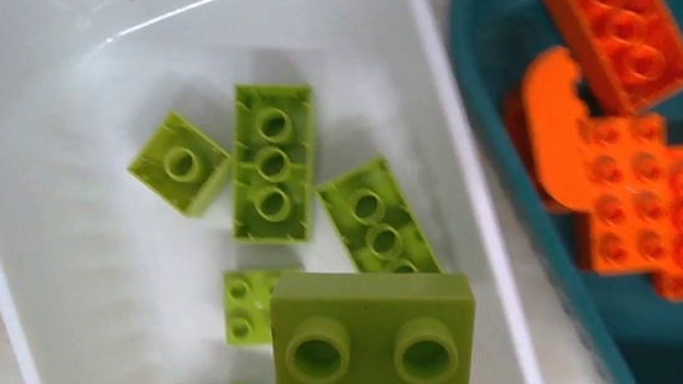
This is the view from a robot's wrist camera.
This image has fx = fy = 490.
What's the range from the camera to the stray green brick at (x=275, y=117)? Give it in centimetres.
20.1
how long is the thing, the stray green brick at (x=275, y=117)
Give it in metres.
0.064
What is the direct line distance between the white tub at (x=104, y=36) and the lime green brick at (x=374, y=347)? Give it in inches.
8.0
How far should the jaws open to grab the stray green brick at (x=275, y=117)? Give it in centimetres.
3.2
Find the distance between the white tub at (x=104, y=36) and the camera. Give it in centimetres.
20.7
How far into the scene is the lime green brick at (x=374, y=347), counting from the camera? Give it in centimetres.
7.7
